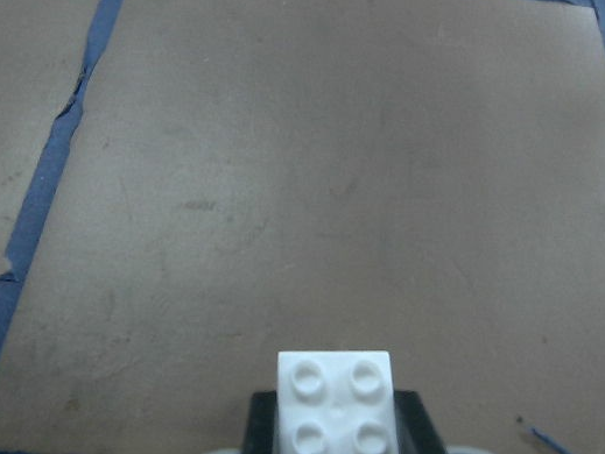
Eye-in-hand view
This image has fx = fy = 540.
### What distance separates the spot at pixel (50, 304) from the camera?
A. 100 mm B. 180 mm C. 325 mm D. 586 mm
B

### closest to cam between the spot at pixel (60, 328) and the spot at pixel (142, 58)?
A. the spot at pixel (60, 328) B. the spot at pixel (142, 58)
A

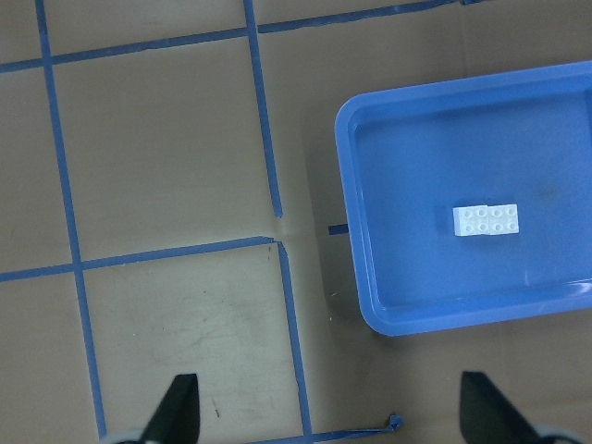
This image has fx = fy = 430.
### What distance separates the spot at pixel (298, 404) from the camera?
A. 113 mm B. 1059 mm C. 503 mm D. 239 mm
C

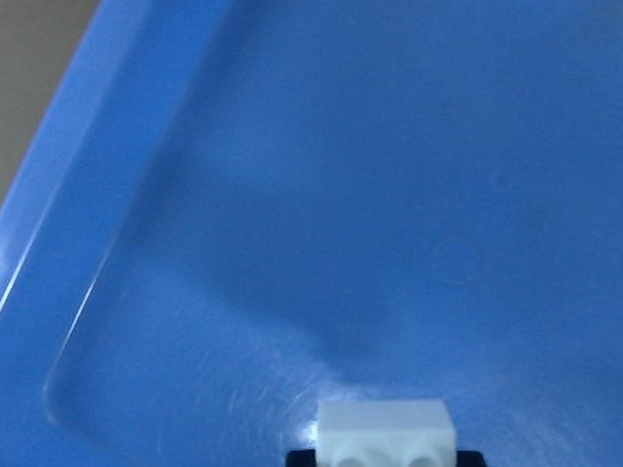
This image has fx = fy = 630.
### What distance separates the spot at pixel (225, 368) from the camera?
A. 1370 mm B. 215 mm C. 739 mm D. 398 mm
B

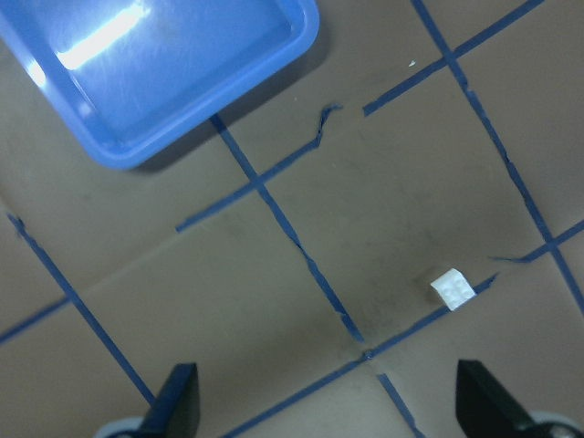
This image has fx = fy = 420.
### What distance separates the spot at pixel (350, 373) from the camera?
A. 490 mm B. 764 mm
A

